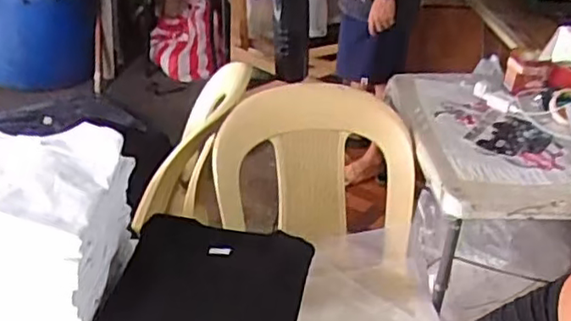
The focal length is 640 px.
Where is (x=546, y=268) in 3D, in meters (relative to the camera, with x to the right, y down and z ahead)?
(0.765, 0.317, 1.804)

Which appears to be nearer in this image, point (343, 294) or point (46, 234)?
point (46, 234)

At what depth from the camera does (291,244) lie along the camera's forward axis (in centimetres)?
88.7

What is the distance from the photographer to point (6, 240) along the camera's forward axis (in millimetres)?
678

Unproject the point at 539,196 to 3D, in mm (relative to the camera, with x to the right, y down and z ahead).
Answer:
(489, 68, 1196)

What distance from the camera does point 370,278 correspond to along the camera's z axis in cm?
147.5

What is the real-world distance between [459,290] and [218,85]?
0.882 m

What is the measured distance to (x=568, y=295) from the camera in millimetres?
398

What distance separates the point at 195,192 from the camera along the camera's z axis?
5.575ft

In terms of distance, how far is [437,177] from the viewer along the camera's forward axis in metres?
1.244

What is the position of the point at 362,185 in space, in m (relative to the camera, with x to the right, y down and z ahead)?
(0.327, 0.108, 2.700)

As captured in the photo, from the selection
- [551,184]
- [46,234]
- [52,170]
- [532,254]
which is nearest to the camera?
[46,234]

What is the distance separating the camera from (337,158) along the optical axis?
1.535 metres

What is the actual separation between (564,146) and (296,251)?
31.45 inches

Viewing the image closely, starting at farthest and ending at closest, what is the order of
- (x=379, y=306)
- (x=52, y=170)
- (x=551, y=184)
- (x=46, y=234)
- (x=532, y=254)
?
1. (x=532, y=254)
2. (x=379, y=306)
3. (x=551, y=184)
4. (x=52, y=170)
5. (x=46, y=234)

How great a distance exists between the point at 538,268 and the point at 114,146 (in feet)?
4.533

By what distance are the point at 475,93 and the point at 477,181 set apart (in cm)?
41.9

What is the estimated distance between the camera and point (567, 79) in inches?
64.63

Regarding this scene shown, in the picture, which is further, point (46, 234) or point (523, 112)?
point (523, 112)

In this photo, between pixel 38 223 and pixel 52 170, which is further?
pixel 52 170

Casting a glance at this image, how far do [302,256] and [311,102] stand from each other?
542 millimetres

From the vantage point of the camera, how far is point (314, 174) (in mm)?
1546

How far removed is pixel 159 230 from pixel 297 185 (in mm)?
705
